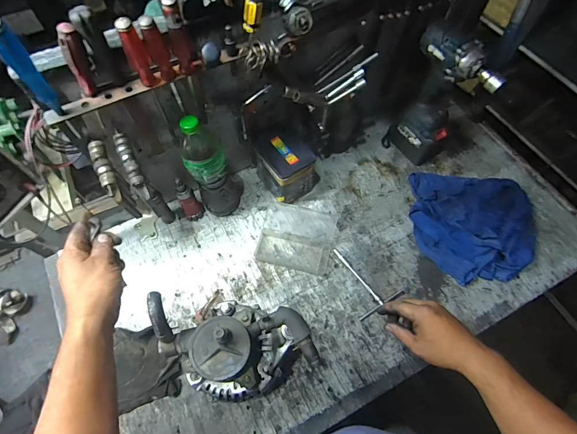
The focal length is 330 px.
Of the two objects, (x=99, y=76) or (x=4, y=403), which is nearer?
(x=99, y=76)

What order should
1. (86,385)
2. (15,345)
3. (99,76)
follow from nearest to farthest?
(86,385) < (99,76) < (15,345)

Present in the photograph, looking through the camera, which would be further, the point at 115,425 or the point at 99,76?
the point at 99,76

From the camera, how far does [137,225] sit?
0.769m

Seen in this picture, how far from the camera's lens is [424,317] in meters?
0.499

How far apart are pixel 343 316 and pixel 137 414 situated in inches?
17.06

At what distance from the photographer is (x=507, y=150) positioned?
89.5 cm

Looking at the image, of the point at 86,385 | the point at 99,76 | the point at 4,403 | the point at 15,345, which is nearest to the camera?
the point at 86,385

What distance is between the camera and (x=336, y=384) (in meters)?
0.618

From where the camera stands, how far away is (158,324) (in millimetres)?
393

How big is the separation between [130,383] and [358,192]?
2.099 feet

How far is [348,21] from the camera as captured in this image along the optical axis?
62.6 cm

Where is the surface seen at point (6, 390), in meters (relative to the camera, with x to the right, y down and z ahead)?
(-0.561, 0.346, 0.629)

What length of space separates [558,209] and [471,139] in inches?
10.65

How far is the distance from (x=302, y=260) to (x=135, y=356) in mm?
388

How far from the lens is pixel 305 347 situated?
431 mm

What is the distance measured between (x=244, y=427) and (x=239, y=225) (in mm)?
409

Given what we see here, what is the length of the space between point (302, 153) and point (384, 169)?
0.257 metres

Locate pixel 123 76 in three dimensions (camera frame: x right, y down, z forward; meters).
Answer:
(-0.243, -0.206, 0.484)

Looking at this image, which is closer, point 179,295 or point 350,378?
point 350,378

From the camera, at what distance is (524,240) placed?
0.728 m

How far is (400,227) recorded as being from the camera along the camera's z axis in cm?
77.0

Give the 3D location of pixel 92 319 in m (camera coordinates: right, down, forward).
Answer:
(-0.235, 0.124, 0.384)
